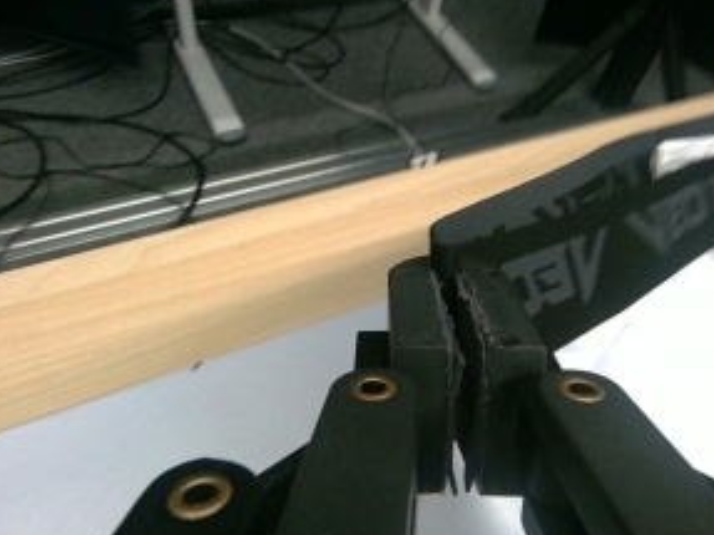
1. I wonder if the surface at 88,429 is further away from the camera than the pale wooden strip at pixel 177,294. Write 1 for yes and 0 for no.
0
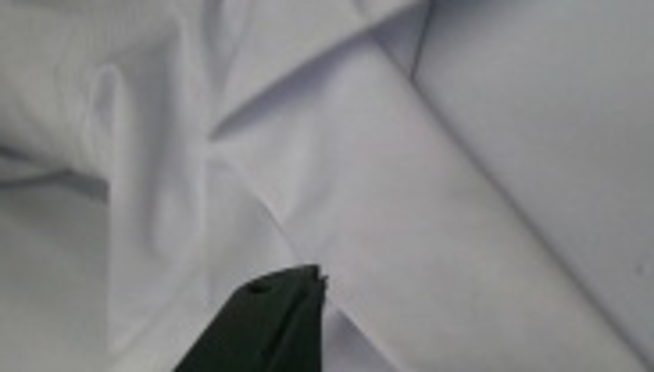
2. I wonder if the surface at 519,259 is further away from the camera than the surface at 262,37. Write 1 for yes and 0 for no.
0
